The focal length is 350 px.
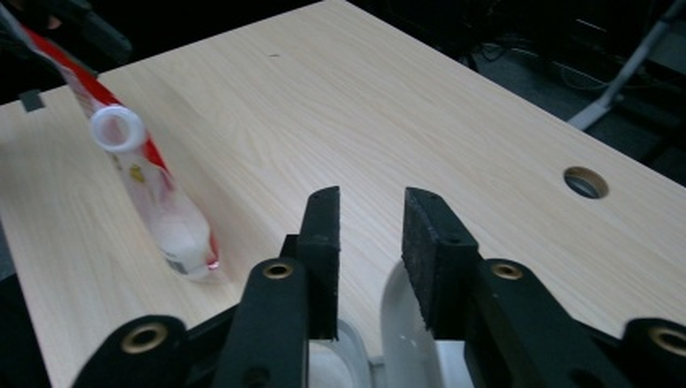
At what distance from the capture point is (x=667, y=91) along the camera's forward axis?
1.574 meters

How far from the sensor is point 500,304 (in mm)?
61

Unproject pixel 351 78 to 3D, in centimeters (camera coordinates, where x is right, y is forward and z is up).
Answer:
(1.4, 51.3, 16.8)

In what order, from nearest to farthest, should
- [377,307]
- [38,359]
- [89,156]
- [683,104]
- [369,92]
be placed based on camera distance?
[377,307] → [38,359] → [89,156] → [369,92] → [683,104]

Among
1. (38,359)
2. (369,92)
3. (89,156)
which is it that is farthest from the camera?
(369,92)

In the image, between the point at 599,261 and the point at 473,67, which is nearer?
the point at 599,261

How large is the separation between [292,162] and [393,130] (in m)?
0.137

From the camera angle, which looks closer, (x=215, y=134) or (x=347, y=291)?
(x=347, y=291)

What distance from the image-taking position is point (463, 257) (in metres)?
0.076

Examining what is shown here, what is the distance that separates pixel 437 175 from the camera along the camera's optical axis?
401 millimetres

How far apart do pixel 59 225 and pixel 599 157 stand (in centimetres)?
60.7

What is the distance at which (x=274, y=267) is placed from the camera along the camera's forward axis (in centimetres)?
7.2

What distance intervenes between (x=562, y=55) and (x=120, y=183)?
6.584 ft

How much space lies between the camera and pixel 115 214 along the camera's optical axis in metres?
0.353

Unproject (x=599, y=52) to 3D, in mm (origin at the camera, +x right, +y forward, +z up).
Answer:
(1284, 1743, 705)

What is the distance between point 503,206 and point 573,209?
0.250ft

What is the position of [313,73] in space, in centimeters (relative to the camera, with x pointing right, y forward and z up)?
(-4.3, 51.7, 17.7)

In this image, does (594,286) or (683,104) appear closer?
(594,286)

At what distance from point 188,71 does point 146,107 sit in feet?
0.293

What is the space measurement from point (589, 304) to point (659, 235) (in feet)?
0.428

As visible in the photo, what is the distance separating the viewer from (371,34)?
594mm

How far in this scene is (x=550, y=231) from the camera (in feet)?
1.178

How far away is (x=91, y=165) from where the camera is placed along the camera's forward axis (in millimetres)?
391
